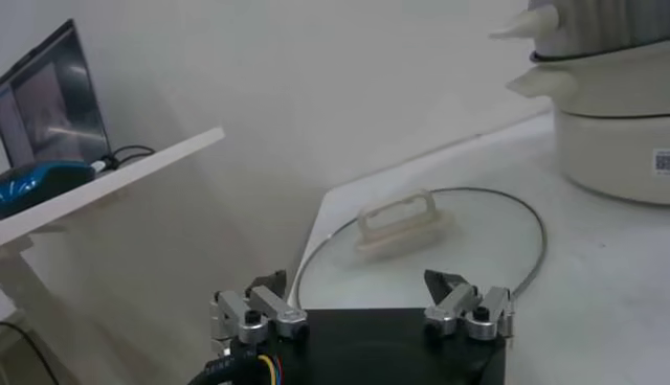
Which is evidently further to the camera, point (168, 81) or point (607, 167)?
point (168, 81)

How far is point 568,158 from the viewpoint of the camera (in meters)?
0.38

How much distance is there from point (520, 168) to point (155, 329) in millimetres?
1003

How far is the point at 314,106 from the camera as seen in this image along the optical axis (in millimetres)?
690

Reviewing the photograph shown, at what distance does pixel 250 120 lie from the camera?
71.5 centimetres

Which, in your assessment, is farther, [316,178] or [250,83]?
[316,178]

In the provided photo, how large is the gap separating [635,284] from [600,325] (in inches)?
1.96

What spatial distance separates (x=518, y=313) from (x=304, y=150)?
0.54 m

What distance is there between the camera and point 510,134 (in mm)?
620

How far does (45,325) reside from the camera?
727 millimetres

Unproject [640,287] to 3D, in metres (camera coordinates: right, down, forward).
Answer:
(0.222, 0.065, 0.250)

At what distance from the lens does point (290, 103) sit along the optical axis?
69.4 centimetres

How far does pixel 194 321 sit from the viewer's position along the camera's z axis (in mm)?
947

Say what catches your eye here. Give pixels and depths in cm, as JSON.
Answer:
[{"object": "lid", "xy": [419, 241], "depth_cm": 42.1}]

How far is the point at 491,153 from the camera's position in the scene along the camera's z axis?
0.58 m

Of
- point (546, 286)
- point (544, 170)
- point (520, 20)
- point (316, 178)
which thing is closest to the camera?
point (546, 286)

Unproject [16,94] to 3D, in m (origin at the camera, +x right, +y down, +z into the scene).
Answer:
(-0.648, -0.210, 0.697)

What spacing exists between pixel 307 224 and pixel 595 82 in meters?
0.60
